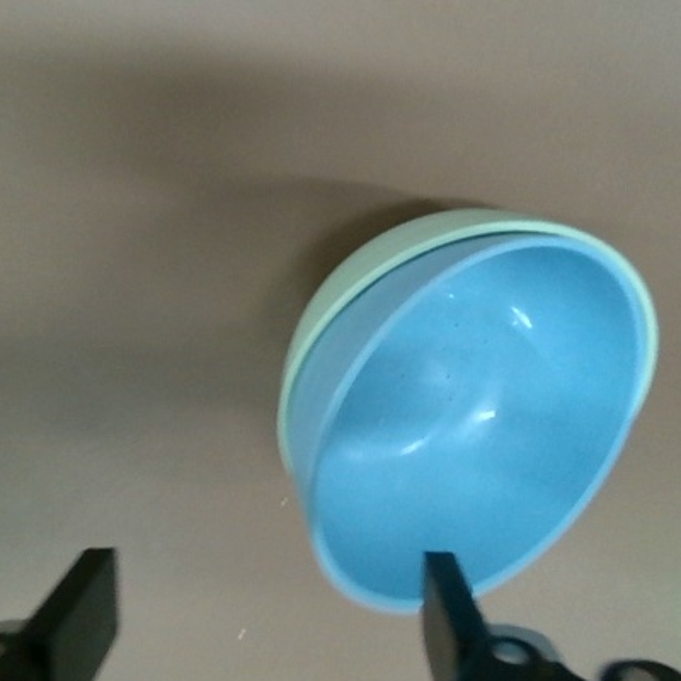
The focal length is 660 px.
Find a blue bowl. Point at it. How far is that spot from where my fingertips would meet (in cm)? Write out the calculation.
Where the fingertips would meet: at (270, 576), depth ≈ 16.4 cm
Blue bowl: at (484, 423), depth ≈ 26.9 cm
Forward = object depth - fingertip depth = 26.9 - 16.4 = 10.5 cm
Right of the fingertips ≈ 8.1 cm
Down from the fingertips ≈ -2.3 cm
Distance = sqrt(forward^2 + right^2 + down^2) = sqrt(10.5^2 + 8.1^2 + (-2.3)^2) = 13.5 cm
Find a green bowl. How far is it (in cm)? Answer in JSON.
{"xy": [324, 320], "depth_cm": 21.8}
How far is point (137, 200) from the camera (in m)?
0.229
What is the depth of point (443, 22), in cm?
21.9
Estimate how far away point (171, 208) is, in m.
0.233
